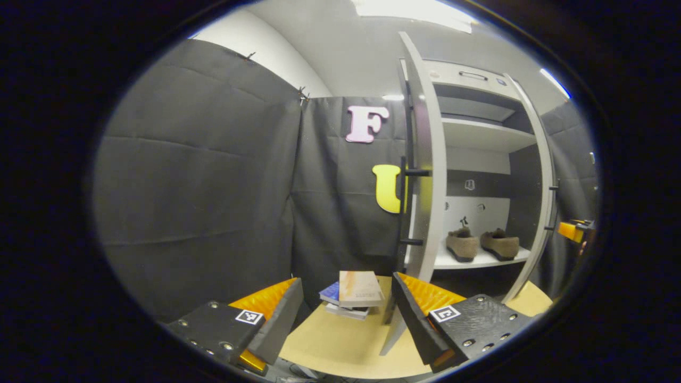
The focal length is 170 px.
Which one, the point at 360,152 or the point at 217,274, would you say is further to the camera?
the point at 360,152

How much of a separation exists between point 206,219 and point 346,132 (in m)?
1.07

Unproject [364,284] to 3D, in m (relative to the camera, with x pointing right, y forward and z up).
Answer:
(0.114, 0.745, -0.510)

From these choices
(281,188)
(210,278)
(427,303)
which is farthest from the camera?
(281,188)

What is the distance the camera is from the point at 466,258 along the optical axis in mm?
377

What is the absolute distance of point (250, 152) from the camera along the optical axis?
2.521ft

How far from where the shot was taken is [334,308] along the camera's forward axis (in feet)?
2.08

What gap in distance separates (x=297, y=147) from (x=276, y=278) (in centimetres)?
103.4

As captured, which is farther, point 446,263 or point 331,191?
point 331,191

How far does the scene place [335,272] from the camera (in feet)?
3.55

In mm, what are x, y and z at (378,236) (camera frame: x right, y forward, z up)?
(229, 1037, -303)

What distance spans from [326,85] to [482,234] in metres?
3.31

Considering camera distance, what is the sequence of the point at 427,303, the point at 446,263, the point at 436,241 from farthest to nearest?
the point at 446,263, the point at 436,241, the point at 427,303

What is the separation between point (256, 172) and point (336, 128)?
67.1cm

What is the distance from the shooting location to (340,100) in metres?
1.16

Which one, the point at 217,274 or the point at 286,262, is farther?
the point at 286,262

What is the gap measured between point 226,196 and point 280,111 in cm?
71.9

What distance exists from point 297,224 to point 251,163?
55.4 centimetres

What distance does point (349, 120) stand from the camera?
1.17 meters

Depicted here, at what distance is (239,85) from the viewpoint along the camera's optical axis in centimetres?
59.7

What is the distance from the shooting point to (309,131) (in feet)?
3.74

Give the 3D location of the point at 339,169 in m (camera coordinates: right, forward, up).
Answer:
(-0.016, 1.126, 0.192)

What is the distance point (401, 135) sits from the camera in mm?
1093
